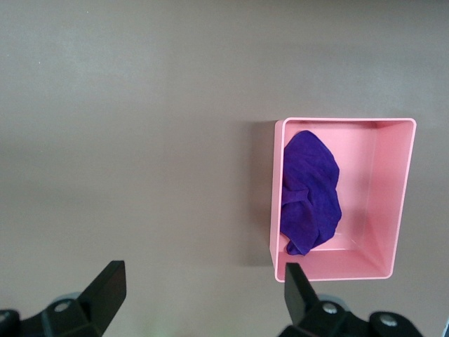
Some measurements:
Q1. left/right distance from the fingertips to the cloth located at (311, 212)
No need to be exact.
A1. Right 8in.

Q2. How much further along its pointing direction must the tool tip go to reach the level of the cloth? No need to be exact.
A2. Approx. 16in.

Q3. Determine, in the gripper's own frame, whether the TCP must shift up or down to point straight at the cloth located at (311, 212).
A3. Down.

